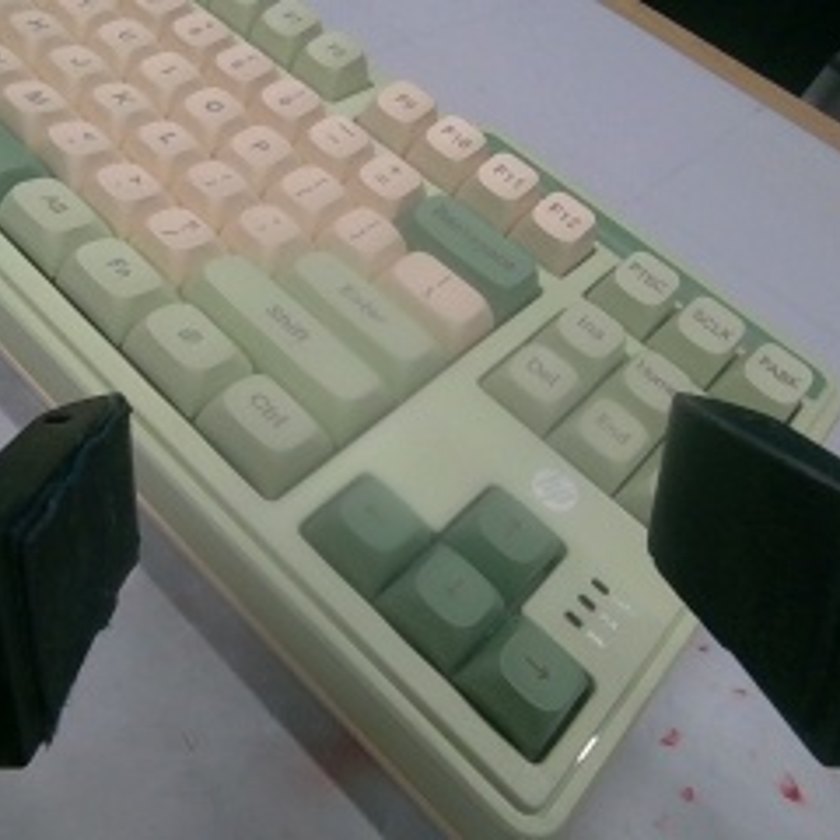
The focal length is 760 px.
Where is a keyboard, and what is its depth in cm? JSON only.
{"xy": [239, 239], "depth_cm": 17.8}
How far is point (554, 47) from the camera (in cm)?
35.8
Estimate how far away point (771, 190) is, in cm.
32.4
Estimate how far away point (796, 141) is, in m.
0.36
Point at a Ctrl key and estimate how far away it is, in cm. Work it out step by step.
Pixel: (257, 425)
Endpoints: (224, 392), (306, 474)
Apparent span = √((306 − 224)² + (474 − 392)²) = 116 px
True span ≈ 2.2 cm
Depth = focal length × true span / apparent span = 760 × 2.2 / 116 = 14.4 cm
